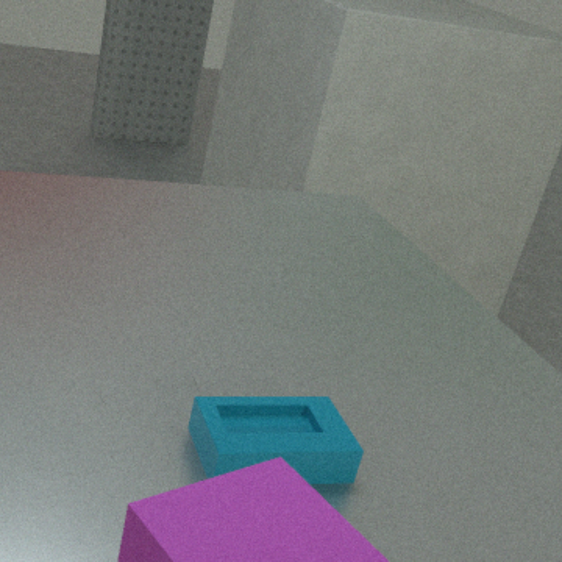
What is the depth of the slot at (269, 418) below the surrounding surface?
0.8 cm
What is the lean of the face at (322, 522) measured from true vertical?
90 deg
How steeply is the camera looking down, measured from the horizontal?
24 deg
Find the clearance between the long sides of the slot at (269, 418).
3.2 cm
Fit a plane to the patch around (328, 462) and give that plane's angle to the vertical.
0 deg
